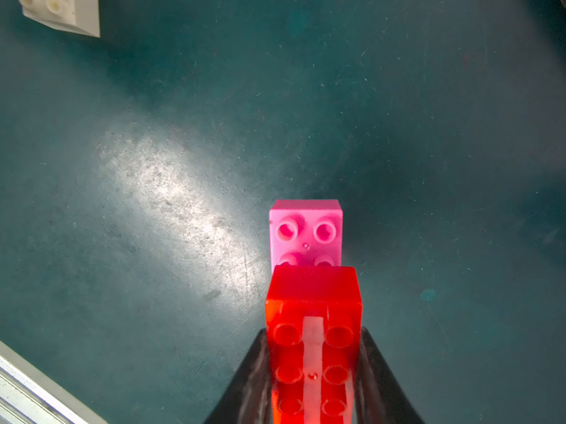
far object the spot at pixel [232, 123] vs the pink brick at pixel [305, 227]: The spot at pixel [232, 123]
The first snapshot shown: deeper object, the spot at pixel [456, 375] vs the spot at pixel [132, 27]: The spot at pixel [456, 375]
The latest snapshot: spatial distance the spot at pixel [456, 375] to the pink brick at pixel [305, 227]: 26.1 centimeters
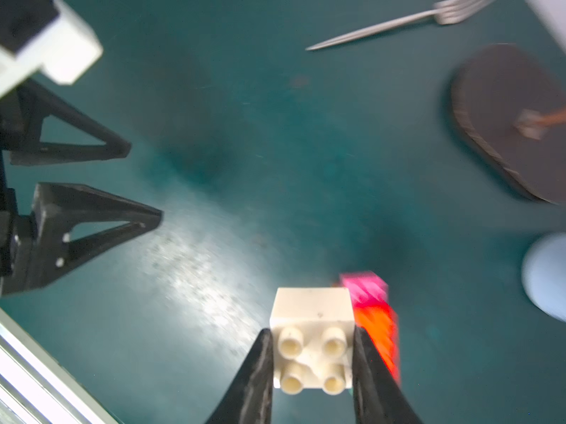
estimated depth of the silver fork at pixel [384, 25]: 29.0 centimeters
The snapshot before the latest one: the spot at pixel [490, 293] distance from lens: 20.8 centimeters
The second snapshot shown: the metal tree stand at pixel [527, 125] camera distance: 27.1 centimeters
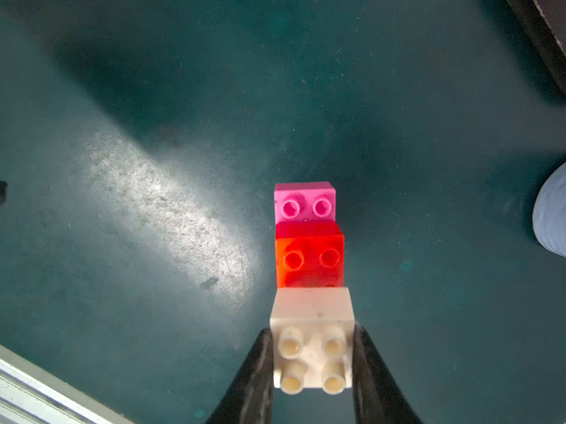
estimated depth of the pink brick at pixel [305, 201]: 12.3 centimeters
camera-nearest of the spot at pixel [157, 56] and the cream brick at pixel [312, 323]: The cream brick at pixel [312, 323]
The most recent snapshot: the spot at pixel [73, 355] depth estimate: 26.8 centimeters
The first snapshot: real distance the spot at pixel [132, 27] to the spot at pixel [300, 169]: 15.9 centimeters
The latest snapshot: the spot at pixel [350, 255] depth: 24.1 centimeters
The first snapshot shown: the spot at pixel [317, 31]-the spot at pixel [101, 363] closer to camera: The spot at pixel [317, 31]
